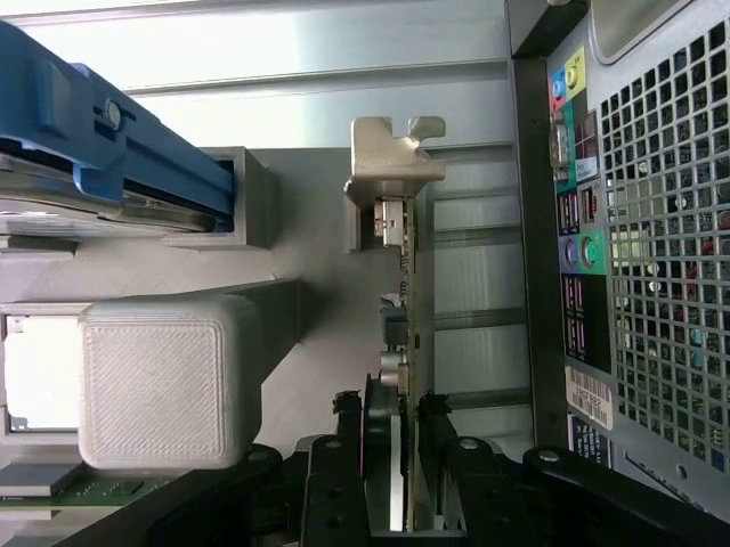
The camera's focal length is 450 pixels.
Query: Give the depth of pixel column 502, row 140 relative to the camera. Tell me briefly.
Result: The camera is separated from pixel column 502, row 140 by 21.3 centimetres.
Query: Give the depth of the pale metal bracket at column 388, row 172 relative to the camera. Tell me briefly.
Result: The camera is separated from the pale metal bracket at column 388, row 172 by 11.9 centimetres.
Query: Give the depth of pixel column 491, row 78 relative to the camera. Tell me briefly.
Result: The camera is separated from pixel column 491, row 78 by 21.2 centimetres.
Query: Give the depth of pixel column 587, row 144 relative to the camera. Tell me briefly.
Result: The camera is separated from pixel column 587, row 144 by 16.7 centimetres.
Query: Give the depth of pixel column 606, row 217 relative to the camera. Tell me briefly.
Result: The camera is separated from pixel column 606, row 217 by 15.9 centimetres.
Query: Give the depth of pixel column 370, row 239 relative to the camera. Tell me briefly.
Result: The camera is separated from pixel column 370, row 239 by 19.3 centimetres.
